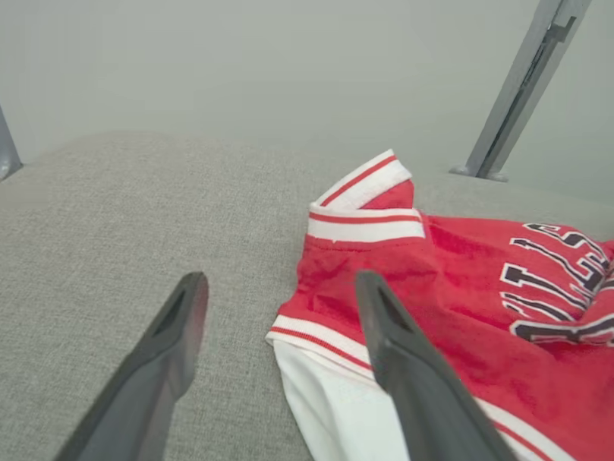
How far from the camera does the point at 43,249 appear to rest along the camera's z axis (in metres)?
0.236

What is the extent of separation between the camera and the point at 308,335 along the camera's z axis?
7.47 inches

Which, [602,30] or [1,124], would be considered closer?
[602,30]

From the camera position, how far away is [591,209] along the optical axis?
390mm

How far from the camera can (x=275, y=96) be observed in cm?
69.2

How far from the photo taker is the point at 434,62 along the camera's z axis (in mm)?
634

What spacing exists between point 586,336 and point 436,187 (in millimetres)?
213

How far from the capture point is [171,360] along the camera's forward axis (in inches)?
2.87

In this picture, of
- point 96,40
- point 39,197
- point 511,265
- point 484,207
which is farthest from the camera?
point 96,40

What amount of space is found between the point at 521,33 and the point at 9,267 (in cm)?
72.0

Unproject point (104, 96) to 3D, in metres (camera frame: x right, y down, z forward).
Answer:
(-0.402, -0.266, 0.726)

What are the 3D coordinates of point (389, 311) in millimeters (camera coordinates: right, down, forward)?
(20, 19, 89)

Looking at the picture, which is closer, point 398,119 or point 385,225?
point 385,225

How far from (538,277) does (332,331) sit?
0.408ft

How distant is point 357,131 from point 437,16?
0.710ft

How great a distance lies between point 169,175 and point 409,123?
502mm

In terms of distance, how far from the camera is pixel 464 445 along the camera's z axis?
57 mm

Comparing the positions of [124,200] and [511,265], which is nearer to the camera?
[511,265]

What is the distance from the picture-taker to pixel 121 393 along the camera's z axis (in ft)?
0.207

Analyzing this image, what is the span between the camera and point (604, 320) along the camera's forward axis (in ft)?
0.606

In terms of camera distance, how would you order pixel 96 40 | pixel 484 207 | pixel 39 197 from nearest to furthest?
pixel 39 197 → pixel 484 207 → pixel 96 40

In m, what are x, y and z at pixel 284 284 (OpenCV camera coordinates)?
(-0.014, 0.033, 0.228)

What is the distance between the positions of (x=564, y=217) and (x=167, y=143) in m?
0.402
